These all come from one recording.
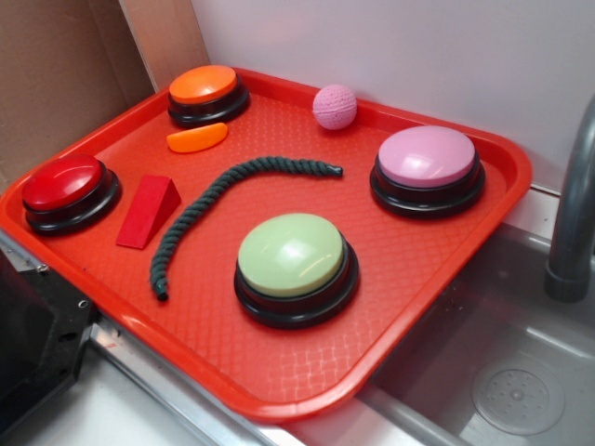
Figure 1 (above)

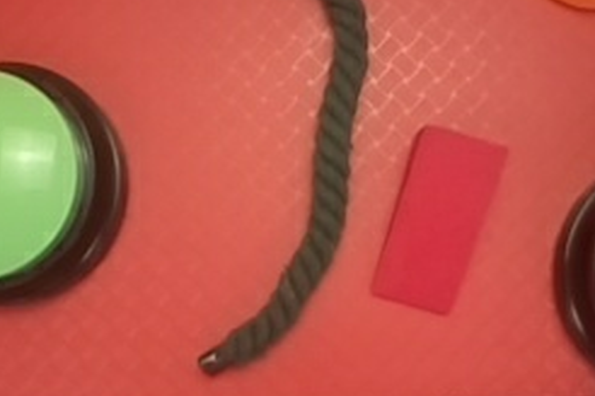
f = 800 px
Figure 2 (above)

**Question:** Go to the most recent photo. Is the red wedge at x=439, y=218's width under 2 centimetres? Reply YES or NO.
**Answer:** NO.

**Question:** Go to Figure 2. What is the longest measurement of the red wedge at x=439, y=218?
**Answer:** 6.3 centimetres, roughly.

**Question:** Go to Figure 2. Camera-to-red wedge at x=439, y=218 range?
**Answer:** The depth is 27.4 centimetres.

